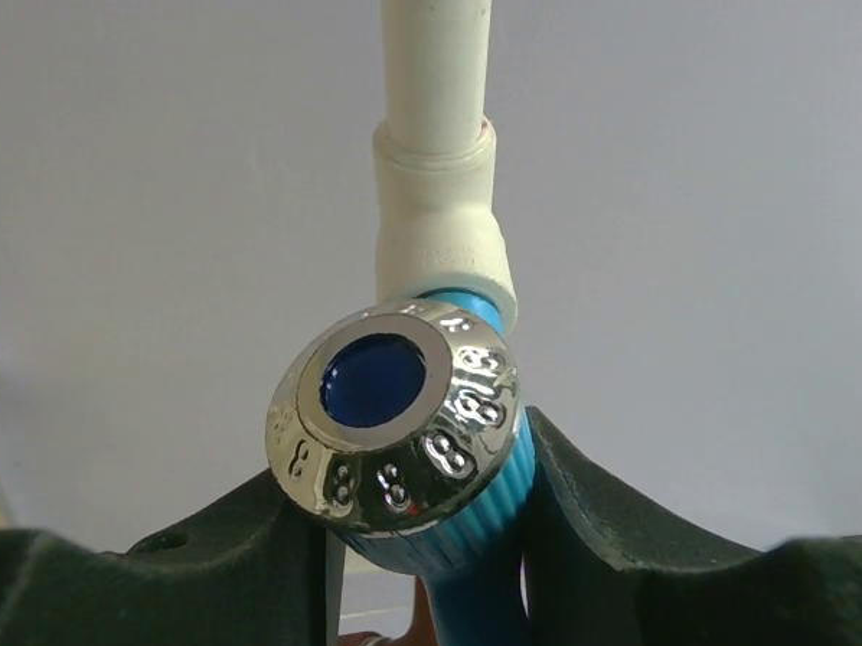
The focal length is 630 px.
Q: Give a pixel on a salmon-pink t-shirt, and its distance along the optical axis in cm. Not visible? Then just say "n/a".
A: n/a
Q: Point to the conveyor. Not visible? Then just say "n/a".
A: n/a
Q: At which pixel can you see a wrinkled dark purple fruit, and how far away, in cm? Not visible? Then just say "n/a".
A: n/a
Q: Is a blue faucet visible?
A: Yes
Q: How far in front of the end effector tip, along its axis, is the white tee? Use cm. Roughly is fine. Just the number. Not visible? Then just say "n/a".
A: 5
